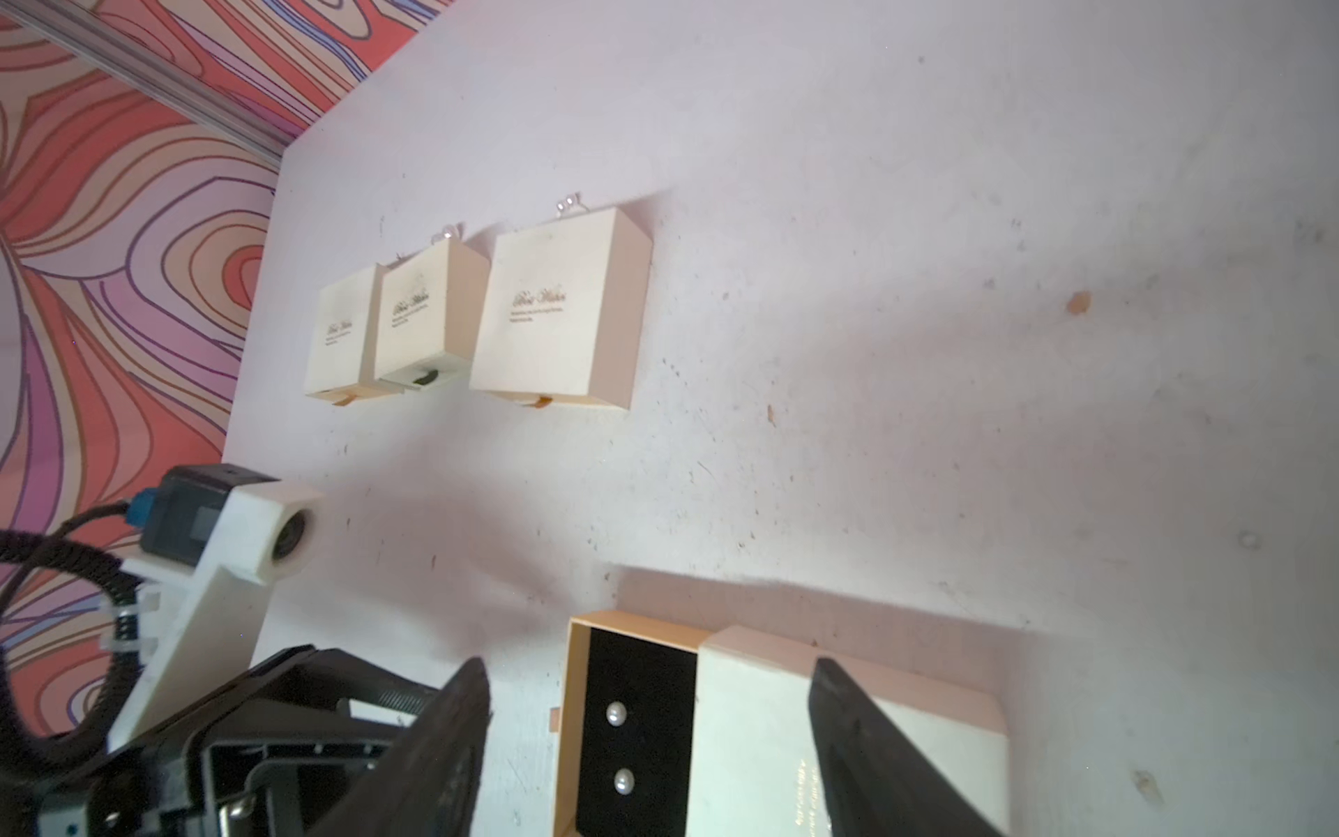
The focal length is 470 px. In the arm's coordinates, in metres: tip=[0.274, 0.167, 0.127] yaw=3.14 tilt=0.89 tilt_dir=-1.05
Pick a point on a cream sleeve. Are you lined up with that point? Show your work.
Cream sleeve: at (760, 724)
Spot straight below the gripper: (801, 624)
Offset right in the image ≈ -0.007 m
Offset up in the image ≈ -0.027 m
Image right, in the arm's axes = (cos(yaw), sin(yaw)) = (cos(3.14), sin(3.14)) = (-1.000, 0.002)
Image up, in the arm's axes = (-sin(yaw), cos(yaw)) = (-0.002, -1.000)
Move = offset right · image right + offset up · image up = -0.007 · (-1.000, 0.002) + (-0.027) · (-0.002, -1.000) = (0.007, 0.027) m
Goal = tip + move = (0.274, 0.167) + (0.007, 0.027) = (0.281, 0.194) m
Distance to move = √(0.007² + 0.027²) = 0.028 m
Lined up (within 0.02 m)? 0.028 ≥ 0.02, so no
